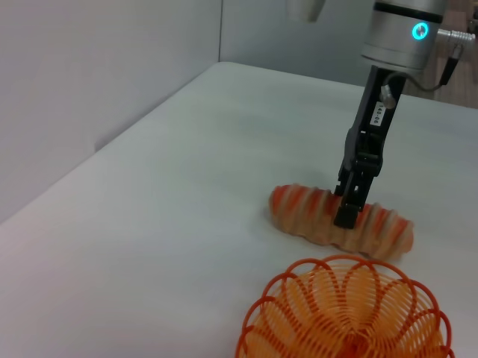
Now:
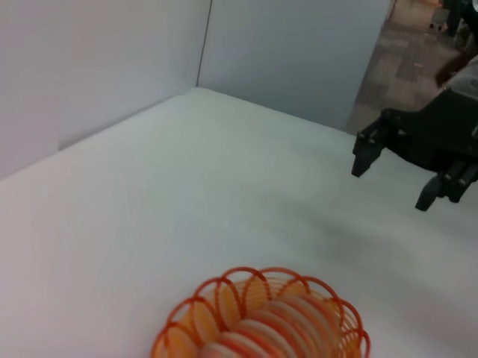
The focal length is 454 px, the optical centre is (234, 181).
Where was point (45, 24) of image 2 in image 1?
[67, 26]
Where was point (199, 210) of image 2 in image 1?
[246, 197]
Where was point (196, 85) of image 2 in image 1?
[218, 60]
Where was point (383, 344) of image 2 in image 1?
[457, 318]
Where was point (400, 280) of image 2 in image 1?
[464, 246]
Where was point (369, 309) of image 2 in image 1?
[437, 282]
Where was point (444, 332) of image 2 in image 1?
out of view
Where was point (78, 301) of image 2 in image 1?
[146, 308]
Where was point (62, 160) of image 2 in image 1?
[101, 161]
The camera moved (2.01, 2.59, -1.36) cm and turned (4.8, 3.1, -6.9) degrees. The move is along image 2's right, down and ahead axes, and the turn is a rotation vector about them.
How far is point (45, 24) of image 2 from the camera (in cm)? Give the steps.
Same point in image 1: (67, 26)
Lens distortion: small
With the camera's turn undone = (67, 26) rotated by (-4.8, -3.1, 6.9) degrees = (61, 45)
Parallax in y = 45 − 24 = 21 px
Pixels from centre = 45 − 181 = -136 px
Depth = (focal length × move down − pixels from centre × move ahead) ÷ parallax = (454 × 2.59 − (-136) × (-1.36)) ÷ 21 = (1175.86 − 184.96) ÷ 21 = 990.9 ÷ 21 = 47.2 cm
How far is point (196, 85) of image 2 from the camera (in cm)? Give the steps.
Same point in image 1: (218, 60)
Lens distortion: small
With the camera's turn undone = (218, 60) rotated by (-4.8, -3.1, 6.9) degrees = (206, 97)
Parallax in y = 97 − 85 = 12 px
Pixels from centre = 97 − 181 = -84 px
Depth = (focal length × move down − pixels from centre × move ahead) ÷ parallax = (454 × 2.59 − (-84) × (-1.36)) ÷ 12 = (1175.86 − 114.24) ÷ 12 = 1061.62 ÷ 12 = 88.5 cm
